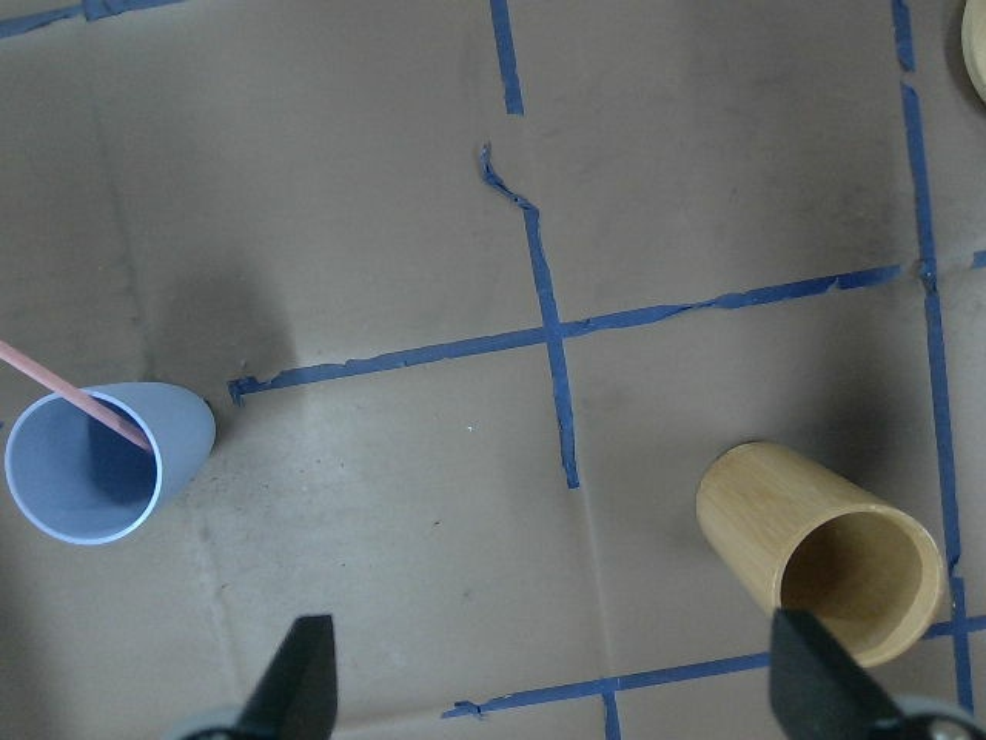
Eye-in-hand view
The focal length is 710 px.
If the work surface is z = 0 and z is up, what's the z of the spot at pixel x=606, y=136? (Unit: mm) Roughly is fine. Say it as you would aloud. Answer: Zero millimetres.
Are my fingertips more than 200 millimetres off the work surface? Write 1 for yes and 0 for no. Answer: 1.
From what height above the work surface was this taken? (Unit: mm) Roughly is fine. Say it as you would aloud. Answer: Four hundred forty-six millimetres.
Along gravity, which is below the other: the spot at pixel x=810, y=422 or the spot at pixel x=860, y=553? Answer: The spot at pixel x=810, y=422.
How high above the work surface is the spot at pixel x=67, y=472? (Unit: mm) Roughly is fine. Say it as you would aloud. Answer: Seventy-two millimetres.
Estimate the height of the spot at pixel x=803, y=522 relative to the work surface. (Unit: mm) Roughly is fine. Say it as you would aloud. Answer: One hundred twenty-three millimetres.
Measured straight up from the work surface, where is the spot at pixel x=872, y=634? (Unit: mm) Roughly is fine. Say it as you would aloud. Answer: One hundred twelve millimetres.
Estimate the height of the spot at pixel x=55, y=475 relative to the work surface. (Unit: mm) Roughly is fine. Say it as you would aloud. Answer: Seventy-nine millimetres.
